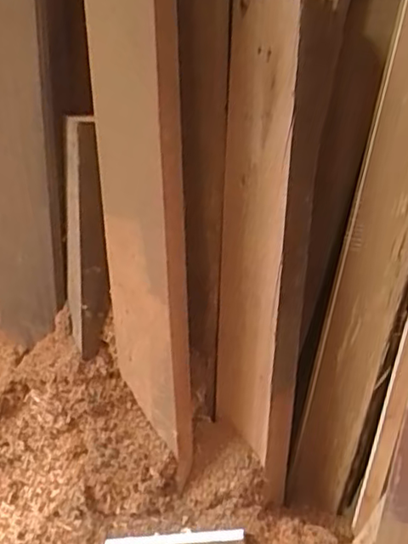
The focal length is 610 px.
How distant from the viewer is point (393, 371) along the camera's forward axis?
921mm

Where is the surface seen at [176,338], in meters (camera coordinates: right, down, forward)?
(-0.038, 0.094, 0.857)

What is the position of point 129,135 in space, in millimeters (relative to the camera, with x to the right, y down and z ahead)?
(-101, -186, 857)

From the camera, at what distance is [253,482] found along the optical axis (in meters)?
0.960

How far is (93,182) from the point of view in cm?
84.3

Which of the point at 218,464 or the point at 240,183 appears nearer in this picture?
the point at 240,183

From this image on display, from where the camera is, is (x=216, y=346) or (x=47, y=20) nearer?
(x=47, y=20)

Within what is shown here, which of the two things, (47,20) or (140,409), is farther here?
(140,409)

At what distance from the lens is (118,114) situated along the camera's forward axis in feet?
2.768

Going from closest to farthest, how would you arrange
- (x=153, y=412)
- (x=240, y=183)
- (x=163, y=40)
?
(x=163, y=40)
(x=240, y=183)
(x=153, y=412)

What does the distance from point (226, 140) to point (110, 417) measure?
448 mm

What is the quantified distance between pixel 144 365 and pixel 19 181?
1.033ft

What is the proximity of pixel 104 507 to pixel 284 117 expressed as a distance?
64.7 cm

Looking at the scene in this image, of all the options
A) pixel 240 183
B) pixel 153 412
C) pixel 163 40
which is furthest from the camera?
pixel 153 412

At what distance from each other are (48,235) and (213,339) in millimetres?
296

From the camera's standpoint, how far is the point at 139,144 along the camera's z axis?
854mm

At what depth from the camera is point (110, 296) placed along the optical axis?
35.75 inches

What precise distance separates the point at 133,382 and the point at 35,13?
51.8cm

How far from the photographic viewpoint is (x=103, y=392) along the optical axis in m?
0.939

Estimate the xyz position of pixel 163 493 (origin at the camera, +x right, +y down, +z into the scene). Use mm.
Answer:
(-63, 348, 953)

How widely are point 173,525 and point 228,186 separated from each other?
1.758ft

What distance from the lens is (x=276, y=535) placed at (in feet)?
3.113

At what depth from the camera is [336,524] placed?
1.045 meters
